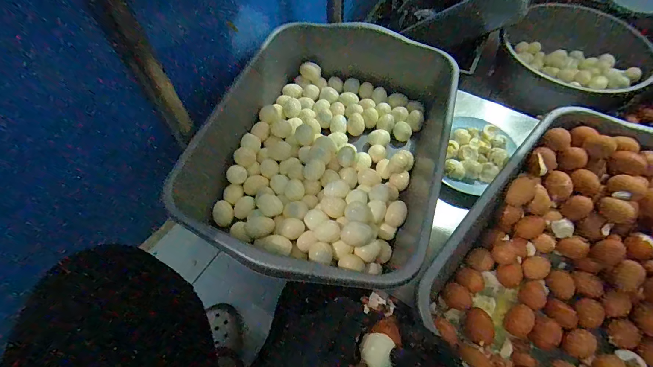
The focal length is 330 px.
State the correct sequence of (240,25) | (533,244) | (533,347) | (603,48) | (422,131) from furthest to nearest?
(603,48) > (422,131) > (240,25) > (533,244) > (533,347)

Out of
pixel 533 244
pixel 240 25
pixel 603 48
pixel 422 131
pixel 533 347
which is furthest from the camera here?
pixel 603 48

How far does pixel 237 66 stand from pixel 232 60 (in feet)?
0.06

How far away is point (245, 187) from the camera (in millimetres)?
682

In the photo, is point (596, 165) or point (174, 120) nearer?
point (174, 120)

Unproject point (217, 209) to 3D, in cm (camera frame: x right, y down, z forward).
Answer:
(-21.7, 5.1, 64.8)

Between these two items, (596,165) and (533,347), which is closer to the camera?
(533,347)

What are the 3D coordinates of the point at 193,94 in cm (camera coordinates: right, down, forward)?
(-23.6, -15.8, 58.0)

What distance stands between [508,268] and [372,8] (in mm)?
901

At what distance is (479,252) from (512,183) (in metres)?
0.14

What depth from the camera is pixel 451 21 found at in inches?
41.42

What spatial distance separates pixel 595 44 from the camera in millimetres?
1067

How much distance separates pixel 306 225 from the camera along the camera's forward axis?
0.60 m

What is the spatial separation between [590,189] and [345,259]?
45.3 cm

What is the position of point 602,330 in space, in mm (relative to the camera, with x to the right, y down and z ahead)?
(456, 244, 538)

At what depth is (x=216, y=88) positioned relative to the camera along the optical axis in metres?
0.64

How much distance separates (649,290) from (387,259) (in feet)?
1.42

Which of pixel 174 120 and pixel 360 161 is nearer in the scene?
pixel 174 120

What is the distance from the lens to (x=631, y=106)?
1.03 meters

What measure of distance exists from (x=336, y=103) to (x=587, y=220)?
0.56 meters

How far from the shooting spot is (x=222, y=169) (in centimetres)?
66.7

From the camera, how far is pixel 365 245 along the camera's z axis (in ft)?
1.88

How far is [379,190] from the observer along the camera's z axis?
64.0 cm
